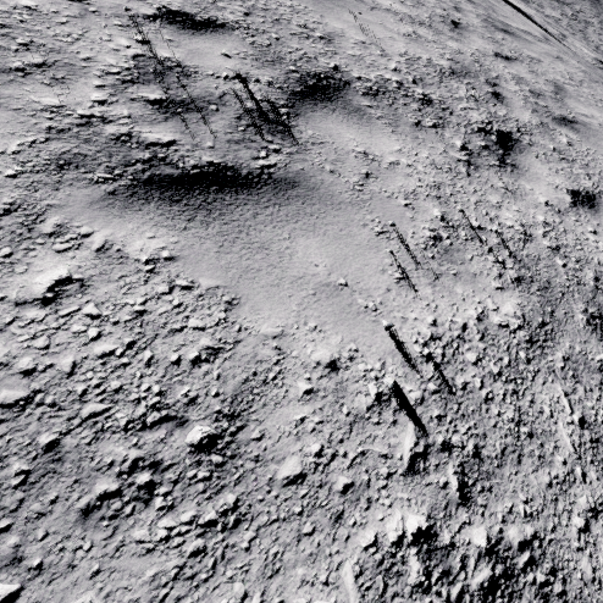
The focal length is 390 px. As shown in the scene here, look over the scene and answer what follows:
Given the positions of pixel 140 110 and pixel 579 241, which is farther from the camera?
pixel 579 241

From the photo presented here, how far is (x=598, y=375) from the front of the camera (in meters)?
2.31

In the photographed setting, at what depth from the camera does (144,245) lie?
6.09ft

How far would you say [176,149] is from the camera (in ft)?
7.61

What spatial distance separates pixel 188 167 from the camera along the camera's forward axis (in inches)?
89.0

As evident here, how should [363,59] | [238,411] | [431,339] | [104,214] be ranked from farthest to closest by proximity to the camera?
[363,59] > [431,339] > [104,214] > [238,411]

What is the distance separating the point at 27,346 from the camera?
1457mm

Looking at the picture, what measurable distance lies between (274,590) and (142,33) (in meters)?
3.46

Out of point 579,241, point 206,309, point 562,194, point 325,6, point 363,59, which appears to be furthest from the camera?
point 325,6

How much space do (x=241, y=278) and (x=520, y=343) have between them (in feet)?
5.53

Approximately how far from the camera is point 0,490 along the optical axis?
4.02 ft

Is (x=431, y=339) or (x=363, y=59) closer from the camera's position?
(x=431, y=339)

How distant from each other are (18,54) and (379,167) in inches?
90.7

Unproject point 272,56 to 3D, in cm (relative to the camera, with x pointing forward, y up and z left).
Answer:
(339, 211, 24)

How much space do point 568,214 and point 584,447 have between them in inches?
98.7

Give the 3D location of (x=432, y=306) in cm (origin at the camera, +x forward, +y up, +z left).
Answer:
(221, -3, -76)

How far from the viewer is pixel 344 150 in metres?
2.91

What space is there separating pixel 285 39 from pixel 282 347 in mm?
3263

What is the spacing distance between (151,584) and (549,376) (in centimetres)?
216

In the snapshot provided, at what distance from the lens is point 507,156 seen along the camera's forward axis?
12.7 feet

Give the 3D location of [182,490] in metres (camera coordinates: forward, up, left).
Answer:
(1.35, -0.63, 0.39)

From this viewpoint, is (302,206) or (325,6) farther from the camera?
(325,6)

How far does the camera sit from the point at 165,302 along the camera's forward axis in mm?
1718
